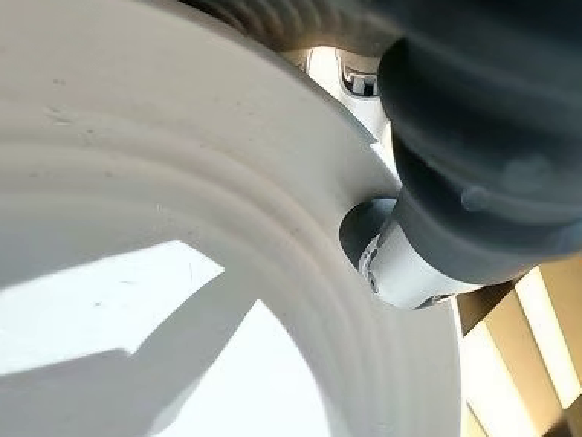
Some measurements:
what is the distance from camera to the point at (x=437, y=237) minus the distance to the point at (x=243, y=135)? -1.5 inches
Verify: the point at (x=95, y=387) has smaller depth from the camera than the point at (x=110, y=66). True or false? false
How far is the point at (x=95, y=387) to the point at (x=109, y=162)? 2.4 inches
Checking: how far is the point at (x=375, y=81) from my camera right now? 4.9 inches
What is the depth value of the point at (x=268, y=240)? 5.3 inches
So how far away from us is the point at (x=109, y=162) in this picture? 4.8 inches
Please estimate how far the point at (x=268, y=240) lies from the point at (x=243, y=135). 1.2 inches
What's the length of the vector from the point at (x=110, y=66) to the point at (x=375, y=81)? 2.4 inches
